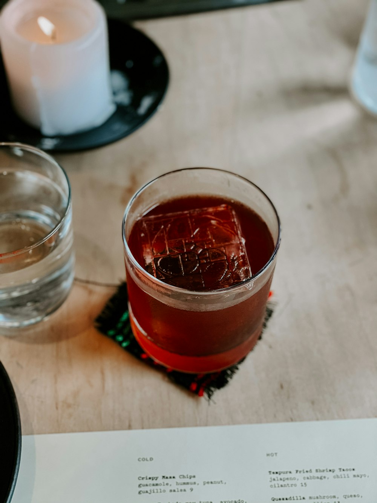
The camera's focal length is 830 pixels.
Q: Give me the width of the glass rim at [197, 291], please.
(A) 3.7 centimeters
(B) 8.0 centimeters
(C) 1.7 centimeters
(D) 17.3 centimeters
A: (B) 8.0 centimeters
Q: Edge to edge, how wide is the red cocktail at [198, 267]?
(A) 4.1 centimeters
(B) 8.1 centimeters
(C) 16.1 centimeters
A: (B) 8.1 centimeters
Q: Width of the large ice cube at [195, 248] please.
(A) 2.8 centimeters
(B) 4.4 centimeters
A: (B) 4.4 centimeters
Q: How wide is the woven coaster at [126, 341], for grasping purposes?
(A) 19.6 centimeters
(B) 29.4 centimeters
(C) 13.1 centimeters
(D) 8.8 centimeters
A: (D) 8.8 centimeters
